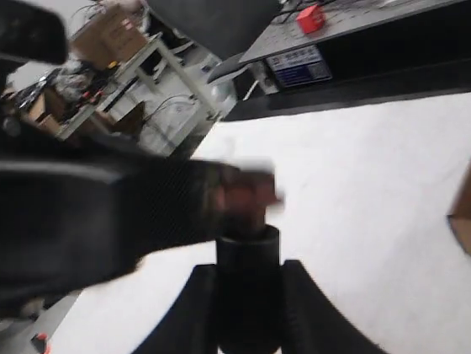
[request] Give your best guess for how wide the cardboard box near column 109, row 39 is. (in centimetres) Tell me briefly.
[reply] roughly 20 cm
